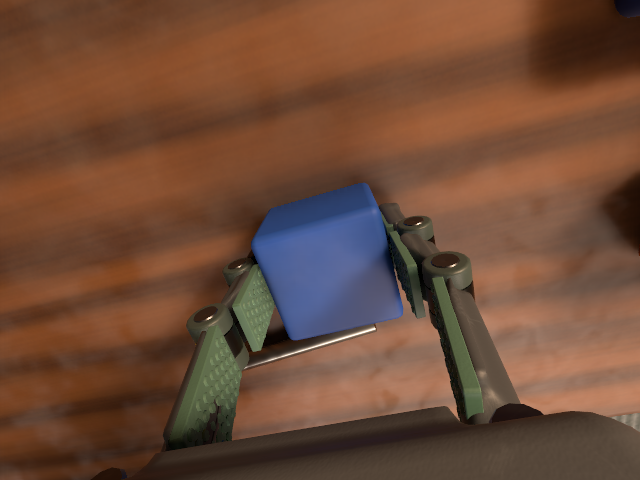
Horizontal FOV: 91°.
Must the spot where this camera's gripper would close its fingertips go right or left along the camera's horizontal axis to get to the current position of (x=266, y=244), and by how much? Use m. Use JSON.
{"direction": "left", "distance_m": 0.028}

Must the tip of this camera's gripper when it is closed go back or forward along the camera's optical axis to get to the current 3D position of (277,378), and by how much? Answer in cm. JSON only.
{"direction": "forward", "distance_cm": 6.9}

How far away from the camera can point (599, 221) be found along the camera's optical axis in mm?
182

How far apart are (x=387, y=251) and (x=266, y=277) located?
5.6 cm

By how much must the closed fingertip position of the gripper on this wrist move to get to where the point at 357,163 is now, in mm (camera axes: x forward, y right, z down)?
(3, 16, -49)

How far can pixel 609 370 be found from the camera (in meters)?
0.226

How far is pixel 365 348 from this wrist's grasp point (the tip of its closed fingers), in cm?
9.3

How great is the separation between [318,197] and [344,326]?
6.9cm

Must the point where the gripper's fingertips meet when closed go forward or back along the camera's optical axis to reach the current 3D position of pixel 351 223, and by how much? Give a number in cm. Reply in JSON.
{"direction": "back", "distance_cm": 3.6}

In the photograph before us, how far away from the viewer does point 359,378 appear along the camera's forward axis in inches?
9.30

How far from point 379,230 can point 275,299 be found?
59 millimetres

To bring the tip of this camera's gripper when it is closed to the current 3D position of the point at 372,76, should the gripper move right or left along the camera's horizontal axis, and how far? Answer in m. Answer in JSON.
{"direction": "right", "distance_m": 0.021}

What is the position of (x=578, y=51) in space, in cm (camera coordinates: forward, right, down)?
(14.9, 12.2, -8.9)

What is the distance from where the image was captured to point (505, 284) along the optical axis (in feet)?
0.658

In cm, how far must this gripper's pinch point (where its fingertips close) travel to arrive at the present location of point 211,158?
8.3

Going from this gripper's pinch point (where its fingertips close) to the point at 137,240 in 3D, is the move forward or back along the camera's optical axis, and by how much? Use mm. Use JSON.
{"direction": "forward", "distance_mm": 26}

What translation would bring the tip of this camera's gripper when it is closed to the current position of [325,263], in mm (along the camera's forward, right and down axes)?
(-28, -2, 4)

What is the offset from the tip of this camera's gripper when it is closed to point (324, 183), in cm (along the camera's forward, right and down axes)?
(0.8, -0.2, -3.9)

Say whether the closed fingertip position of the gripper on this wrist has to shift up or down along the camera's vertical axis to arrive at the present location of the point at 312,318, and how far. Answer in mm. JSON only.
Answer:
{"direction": "down", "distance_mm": 32}

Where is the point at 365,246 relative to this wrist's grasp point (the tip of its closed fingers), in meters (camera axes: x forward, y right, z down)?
(-0.032, 0.015, -0.004)
